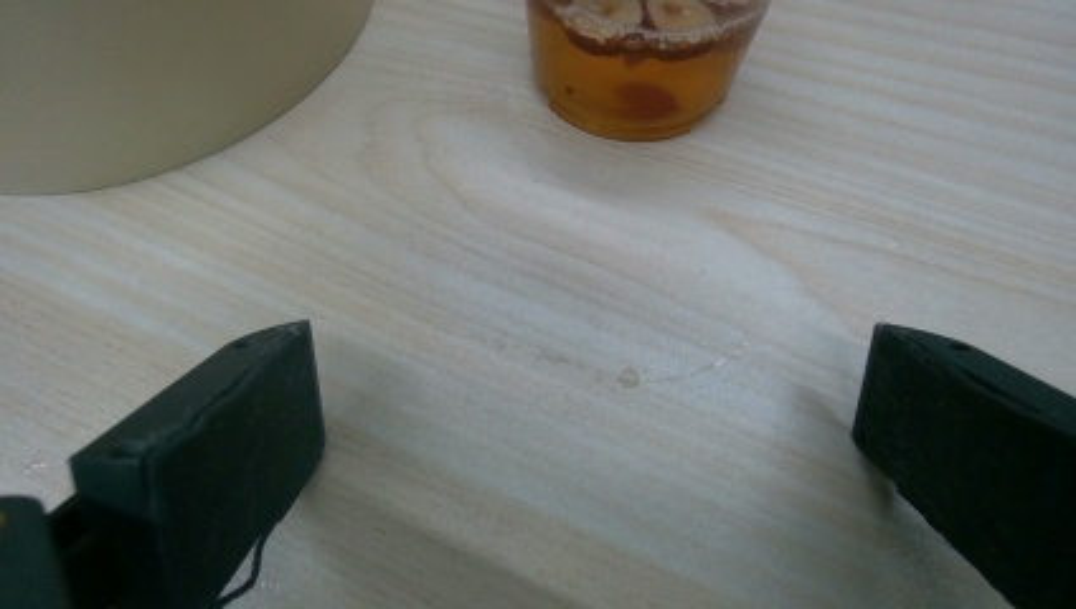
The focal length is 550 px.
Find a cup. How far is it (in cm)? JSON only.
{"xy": [638, 59], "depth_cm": 10.6}
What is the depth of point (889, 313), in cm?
10.7
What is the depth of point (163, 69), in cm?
10.6
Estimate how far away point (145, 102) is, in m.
0.11
